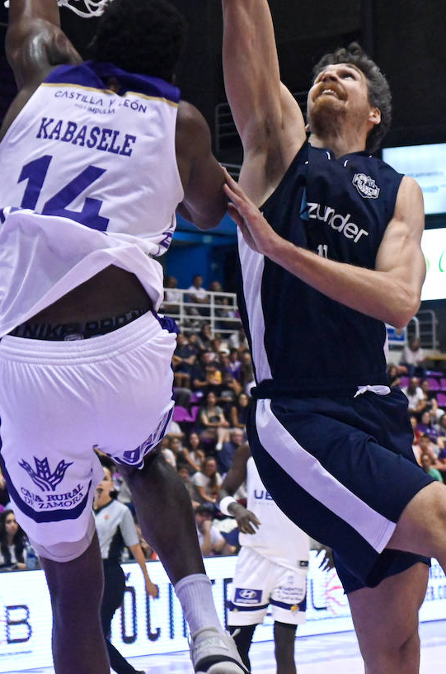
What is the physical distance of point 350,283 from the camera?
3.97 meters

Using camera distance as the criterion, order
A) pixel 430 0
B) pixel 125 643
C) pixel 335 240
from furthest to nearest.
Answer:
pixel 430 0 > pixel 125 643 > pixel 335 240

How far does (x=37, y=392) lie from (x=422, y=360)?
23055 mm

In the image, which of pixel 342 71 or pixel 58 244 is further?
pixel 342 71

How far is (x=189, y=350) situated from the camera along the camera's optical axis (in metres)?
20.4

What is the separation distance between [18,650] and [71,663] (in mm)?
8903

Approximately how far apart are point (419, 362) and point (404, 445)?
70.6 ft

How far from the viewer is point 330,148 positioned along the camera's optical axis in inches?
182

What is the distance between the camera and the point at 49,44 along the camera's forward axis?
12.4 ft

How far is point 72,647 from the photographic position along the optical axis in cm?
394

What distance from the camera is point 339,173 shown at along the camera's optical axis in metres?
4.43

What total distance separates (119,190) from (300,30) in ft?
86.3

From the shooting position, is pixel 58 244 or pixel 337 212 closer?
pixel 58 244

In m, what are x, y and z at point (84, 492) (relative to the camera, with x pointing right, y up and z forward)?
(-0.37, -0.41, 3.77)

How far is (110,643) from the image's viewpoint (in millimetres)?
10581

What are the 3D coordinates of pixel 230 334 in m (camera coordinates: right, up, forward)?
(0.12, 0.04, 23.78)

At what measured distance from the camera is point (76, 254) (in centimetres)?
357

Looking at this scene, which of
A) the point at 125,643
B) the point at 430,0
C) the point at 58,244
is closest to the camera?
the point at 58,244

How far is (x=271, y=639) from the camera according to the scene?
14.9 metres

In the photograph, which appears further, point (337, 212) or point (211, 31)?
point (211, 31)

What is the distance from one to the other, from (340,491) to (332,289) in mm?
563

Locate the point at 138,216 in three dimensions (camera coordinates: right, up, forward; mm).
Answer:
(-217, 311, 3648)

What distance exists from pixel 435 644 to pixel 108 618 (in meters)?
5.13
